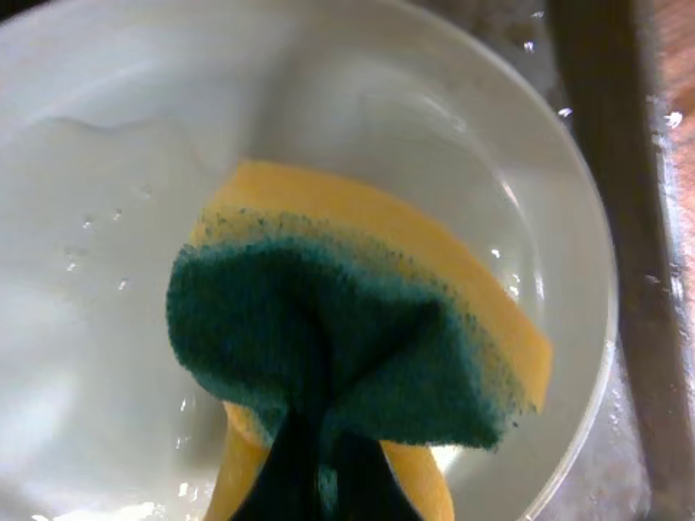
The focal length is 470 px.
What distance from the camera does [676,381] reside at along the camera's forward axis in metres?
0.177

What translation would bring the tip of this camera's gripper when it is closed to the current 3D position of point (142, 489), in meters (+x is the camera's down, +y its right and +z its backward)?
(0.023, -0.047, -0.018)

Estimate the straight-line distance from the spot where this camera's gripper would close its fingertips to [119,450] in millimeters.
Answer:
54

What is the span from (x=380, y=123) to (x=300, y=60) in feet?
0.072

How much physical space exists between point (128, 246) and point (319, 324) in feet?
0.146

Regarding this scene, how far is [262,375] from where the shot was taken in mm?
87

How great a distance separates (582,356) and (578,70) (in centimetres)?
8.8

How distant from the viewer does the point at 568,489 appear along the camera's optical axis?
179 mm

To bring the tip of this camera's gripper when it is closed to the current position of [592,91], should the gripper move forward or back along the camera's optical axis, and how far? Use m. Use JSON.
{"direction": "forward", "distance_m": 0.033}

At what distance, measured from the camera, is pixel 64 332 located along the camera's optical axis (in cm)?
10.0

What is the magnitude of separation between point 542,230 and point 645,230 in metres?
0.041

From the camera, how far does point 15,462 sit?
4.19 inches

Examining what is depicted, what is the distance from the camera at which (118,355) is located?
10.4 cm

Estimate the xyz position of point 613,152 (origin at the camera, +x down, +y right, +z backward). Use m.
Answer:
(-0.031, 0.076, -0.136)

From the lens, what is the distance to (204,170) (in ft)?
0.323

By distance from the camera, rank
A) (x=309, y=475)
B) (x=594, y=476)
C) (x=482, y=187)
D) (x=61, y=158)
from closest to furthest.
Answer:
(x=309, y=475) → (x=61, y=158) → (x=482, y=187) → (x=594, y=476)

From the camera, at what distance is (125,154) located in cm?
9.3

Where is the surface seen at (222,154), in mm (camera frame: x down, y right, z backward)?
(-23, -27, -99)

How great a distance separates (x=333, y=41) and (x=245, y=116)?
0.95 inches

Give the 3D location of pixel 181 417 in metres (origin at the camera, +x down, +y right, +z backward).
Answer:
(0.038, -0.040, -0.112)

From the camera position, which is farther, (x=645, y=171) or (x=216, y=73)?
(x=645, y=171)

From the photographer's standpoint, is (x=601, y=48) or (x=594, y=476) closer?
(x=601, y=48)

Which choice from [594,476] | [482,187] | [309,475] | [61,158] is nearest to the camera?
[309,475]

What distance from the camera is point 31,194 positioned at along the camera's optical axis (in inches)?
3.57

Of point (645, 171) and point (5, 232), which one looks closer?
point (5, 232)

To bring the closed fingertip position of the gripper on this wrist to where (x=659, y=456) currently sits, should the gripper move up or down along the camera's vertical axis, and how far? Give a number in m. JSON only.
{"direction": "down", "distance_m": 0.044}
